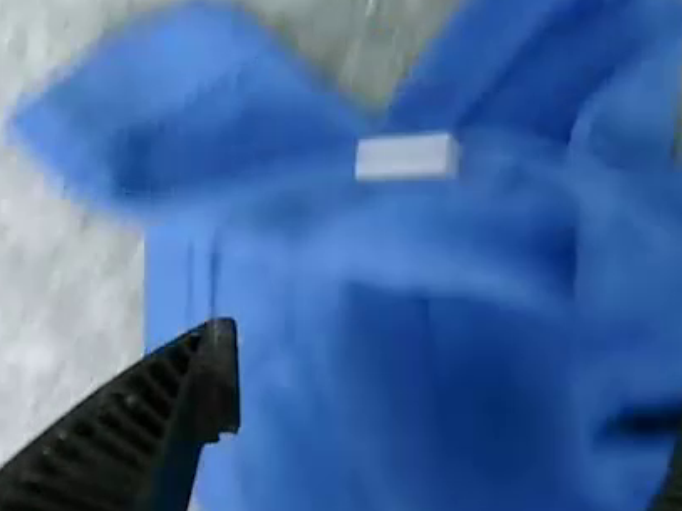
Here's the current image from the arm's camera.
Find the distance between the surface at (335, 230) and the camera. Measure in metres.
0.169 meters
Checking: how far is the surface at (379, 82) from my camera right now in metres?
0.161 meters
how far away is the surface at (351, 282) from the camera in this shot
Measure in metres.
0.173 meters
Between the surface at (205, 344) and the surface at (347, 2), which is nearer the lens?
the surface at (205, 344)
